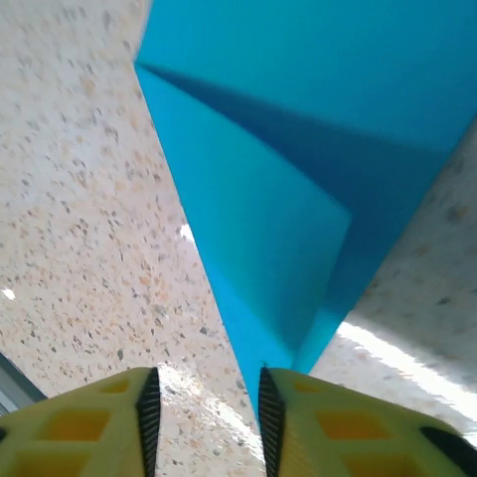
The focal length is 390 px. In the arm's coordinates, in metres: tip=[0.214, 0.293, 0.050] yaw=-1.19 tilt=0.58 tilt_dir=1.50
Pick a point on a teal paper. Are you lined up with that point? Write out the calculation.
Teal paper: pixel (309, 118)
Where the gripper would land: (271, 326)
Offset right in the image ≈ 0.010 m
Offset up in the image ≈ 0.064 m
Image right, in the arm's axes = (cos(yaw), sin(yaw)) = (cos(-1.19), sin(-1.19)) = (0.372, -0.928)
Image up, in the arm's axes = (-sin(yaw), cos(yaw)) = (0.928, 0.372)
Move = offset right × image right + offset up × image up = 0.010 × (0.372, -0.928) + 0.064 × (0.928, 0.372) = (0.063, 0.015) m
Goal = tip + move = (0.214, 0.293) + (0.063, 0.015) = (0.277, 0.308) m
Length of the move = √(0.063² + 0.015²) = 0.065 m
Lined up (within 0.02 m)? 0.065 ≥ 0.02, so no
